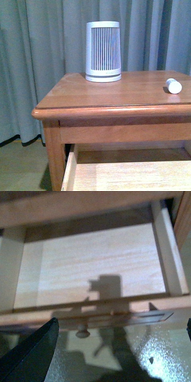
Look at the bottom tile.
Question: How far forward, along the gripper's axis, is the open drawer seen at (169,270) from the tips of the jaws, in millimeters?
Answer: Around 194 mm to go.

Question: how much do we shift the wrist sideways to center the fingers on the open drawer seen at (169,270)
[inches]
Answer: 4.0 in right, more or less.

